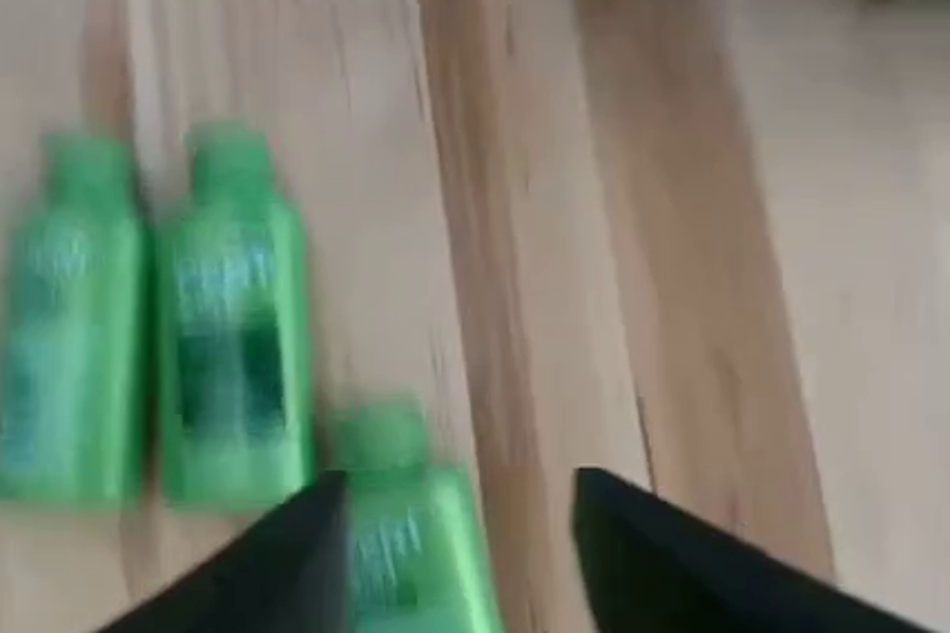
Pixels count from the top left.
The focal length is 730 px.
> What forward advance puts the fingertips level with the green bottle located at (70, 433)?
About 6.3 centimeters, forward only.
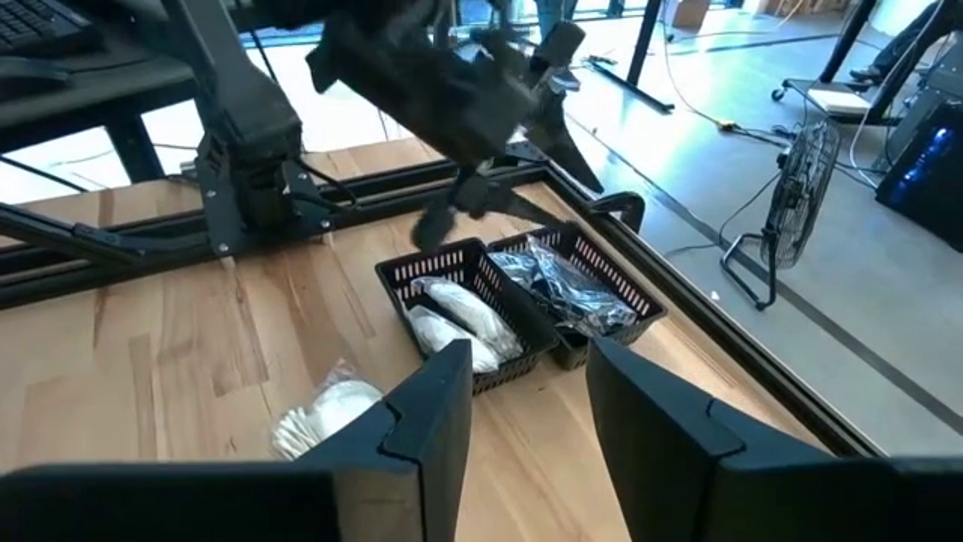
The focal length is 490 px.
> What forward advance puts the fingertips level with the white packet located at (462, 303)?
About 28.7 centimeters, forward only.
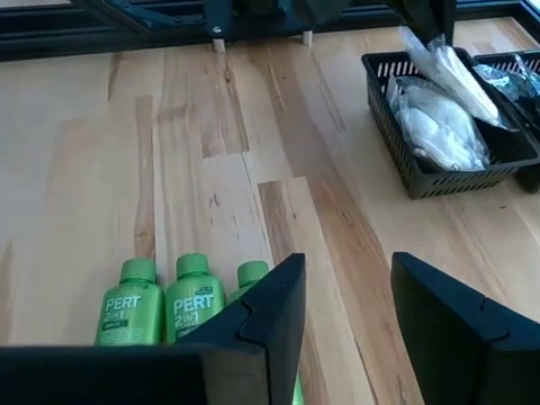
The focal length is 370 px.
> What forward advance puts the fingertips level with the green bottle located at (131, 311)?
About 9.5 centimeters, forward only.
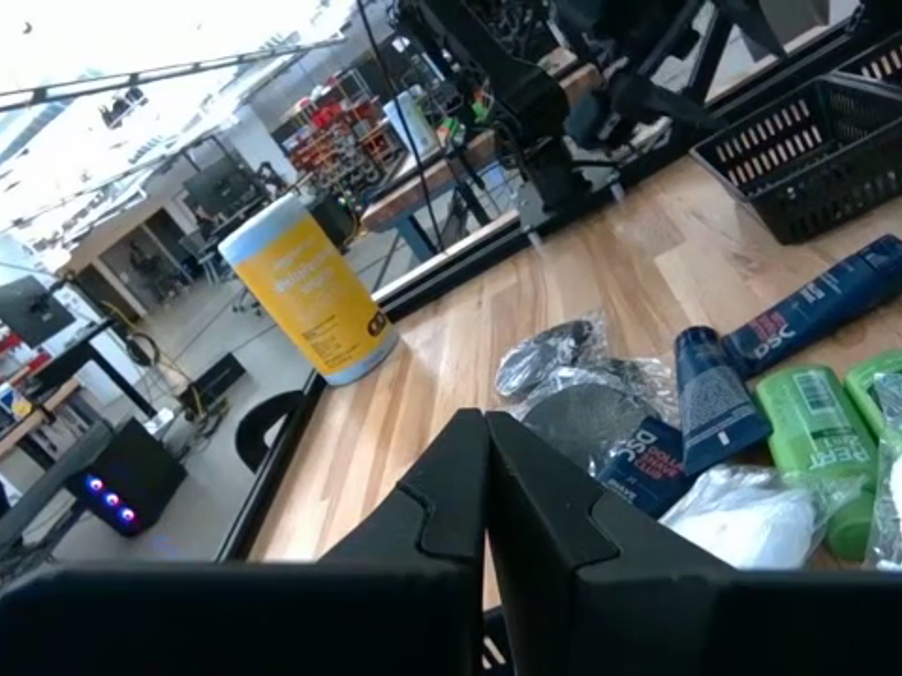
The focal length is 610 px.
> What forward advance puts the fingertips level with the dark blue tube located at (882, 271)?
About 21.8 centimeters, forward only.
